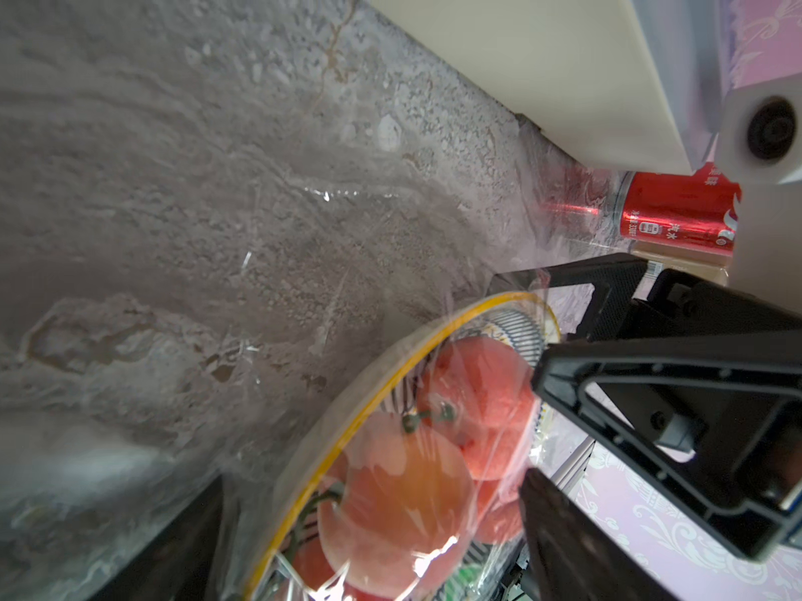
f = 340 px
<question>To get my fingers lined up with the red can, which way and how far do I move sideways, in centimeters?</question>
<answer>23.3 cm right</answer>
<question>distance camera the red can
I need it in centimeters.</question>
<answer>27.1 cm</answer>
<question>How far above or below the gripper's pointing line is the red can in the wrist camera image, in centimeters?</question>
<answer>2.3 cm up</answer>
